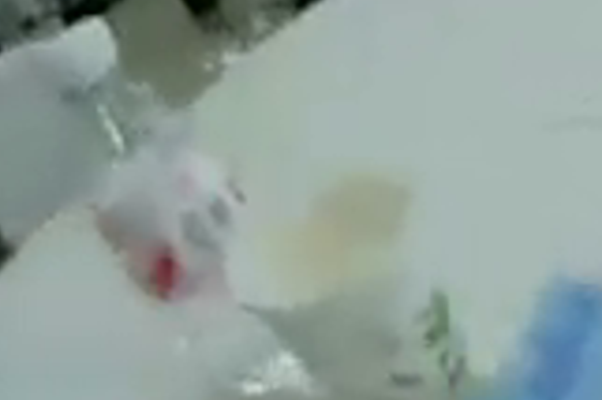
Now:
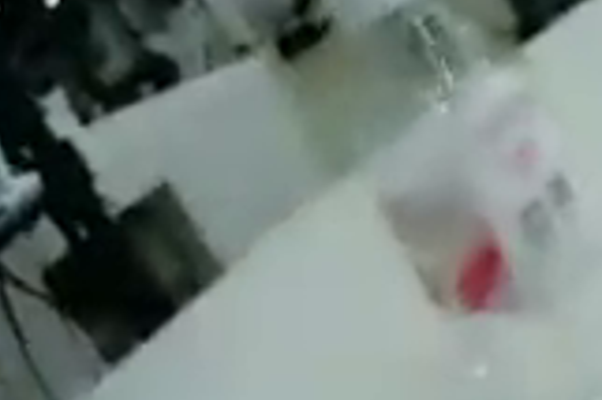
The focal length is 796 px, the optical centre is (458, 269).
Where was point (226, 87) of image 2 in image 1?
[8, 73]
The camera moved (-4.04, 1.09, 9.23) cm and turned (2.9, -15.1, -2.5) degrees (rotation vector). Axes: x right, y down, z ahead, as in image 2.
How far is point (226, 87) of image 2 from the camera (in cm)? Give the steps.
Same point in image 1: (8, 73)
Lens distortion: too large to triangulate
Estimated depth ≈ 193.3 cm
